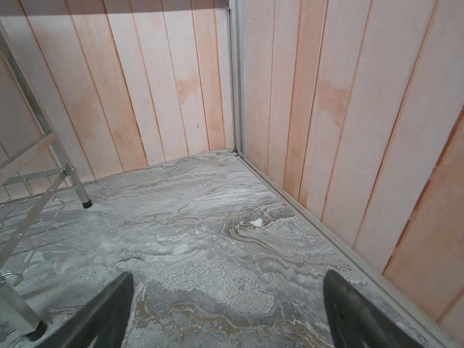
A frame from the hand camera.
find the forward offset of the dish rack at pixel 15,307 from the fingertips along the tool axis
Roughly 56 mm
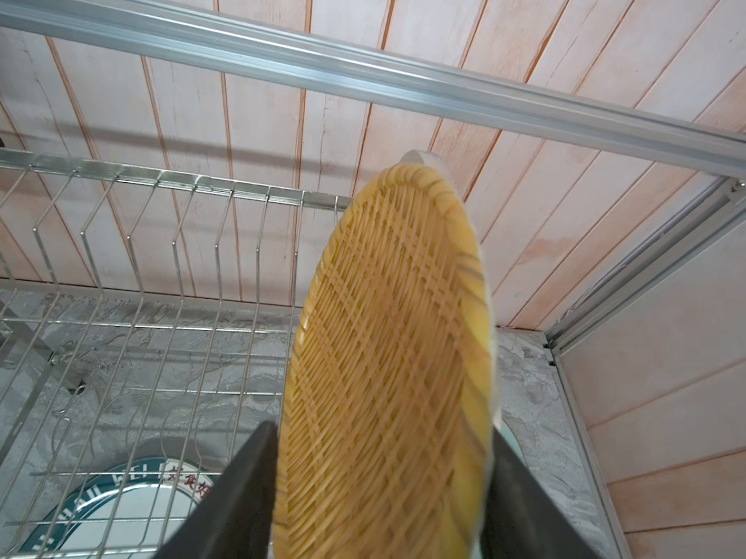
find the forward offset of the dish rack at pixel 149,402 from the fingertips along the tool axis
Roughly 238 mm
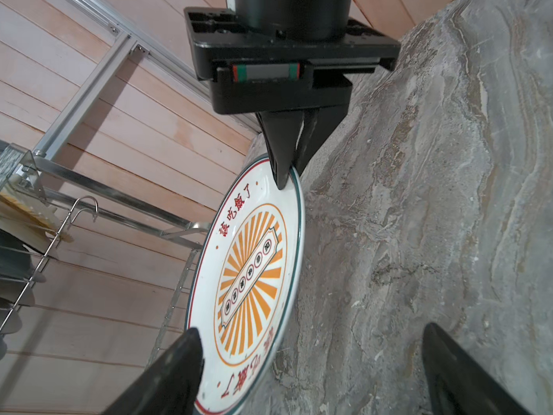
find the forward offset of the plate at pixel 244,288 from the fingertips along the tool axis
Roughly 89 mm
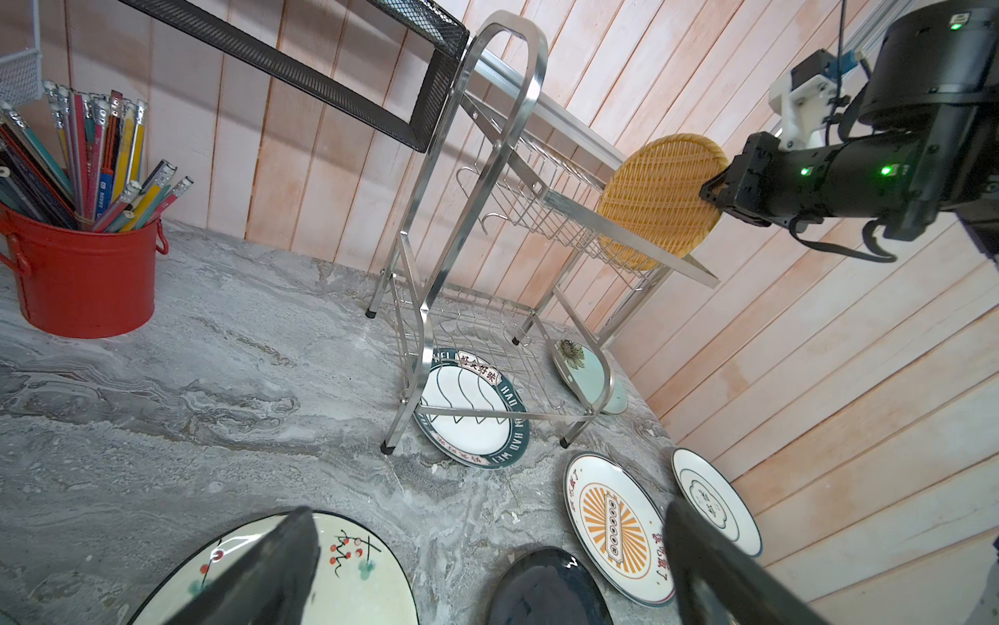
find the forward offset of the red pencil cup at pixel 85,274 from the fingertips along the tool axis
Roughly 232 mm
